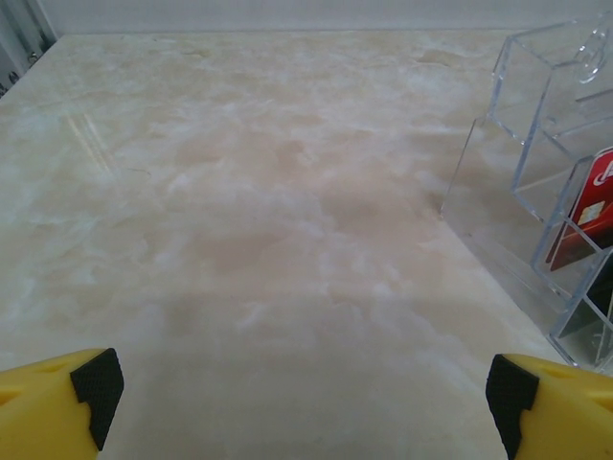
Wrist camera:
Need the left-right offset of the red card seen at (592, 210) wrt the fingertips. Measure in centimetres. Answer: Right: 11.0 centimeters.
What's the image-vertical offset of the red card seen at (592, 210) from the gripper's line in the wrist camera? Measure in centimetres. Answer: Up: 1.7 centimeters.
